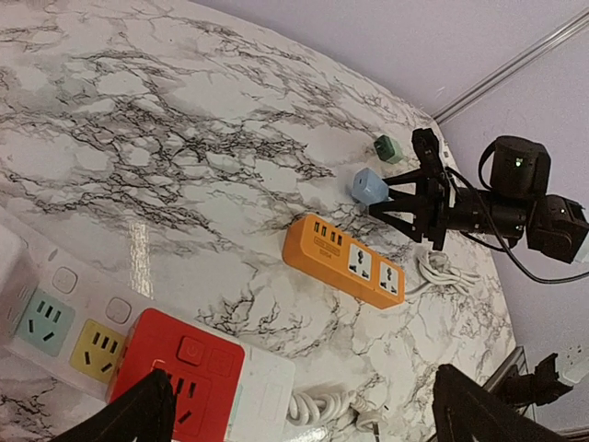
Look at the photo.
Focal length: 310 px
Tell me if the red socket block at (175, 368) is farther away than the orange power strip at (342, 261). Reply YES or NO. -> NO.
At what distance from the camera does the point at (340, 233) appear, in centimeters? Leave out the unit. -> 33.2
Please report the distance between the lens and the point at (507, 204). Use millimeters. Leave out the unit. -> 323
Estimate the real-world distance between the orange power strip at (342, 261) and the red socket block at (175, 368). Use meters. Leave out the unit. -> 0.215
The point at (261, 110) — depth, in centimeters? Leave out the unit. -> 38.6
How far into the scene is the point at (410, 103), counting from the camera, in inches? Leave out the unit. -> 30.8
